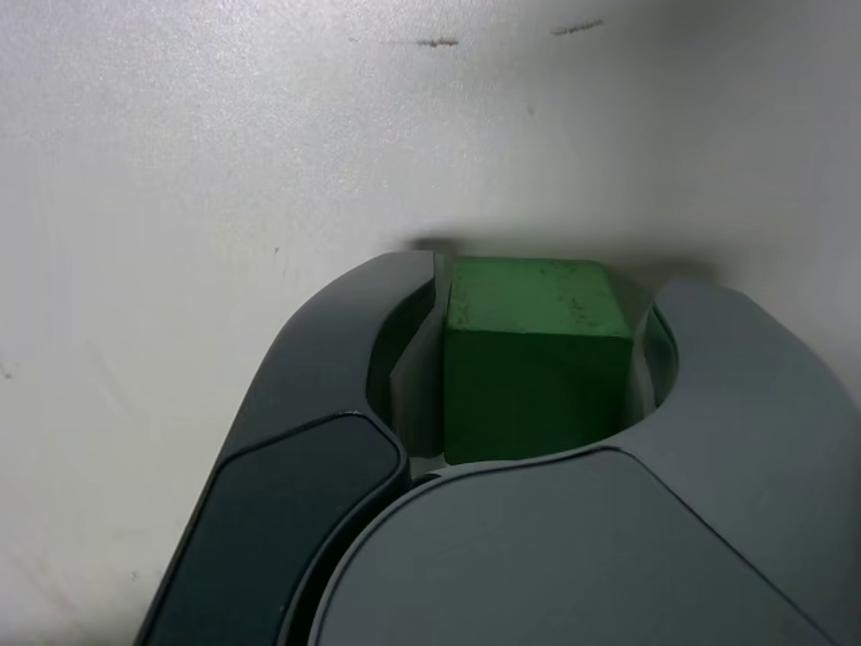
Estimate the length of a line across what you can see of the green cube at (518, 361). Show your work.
True span ~ 3.7 cm
Edge pixels: (444, 361), (628, 361)
Apparent span = 628 - 444 = 184 px
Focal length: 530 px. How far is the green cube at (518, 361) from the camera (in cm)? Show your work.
Depth = focal length * true span / apparent span = 530 * 3.7 / 184 = 10.7 cm
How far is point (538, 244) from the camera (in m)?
0.135
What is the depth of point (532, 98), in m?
0.117
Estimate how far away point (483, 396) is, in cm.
11.2
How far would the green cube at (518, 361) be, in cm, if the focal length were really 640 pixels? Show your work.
Depth = focal length * true span / apparent span = 640 * 3.7 / 184 = 12.9 cm
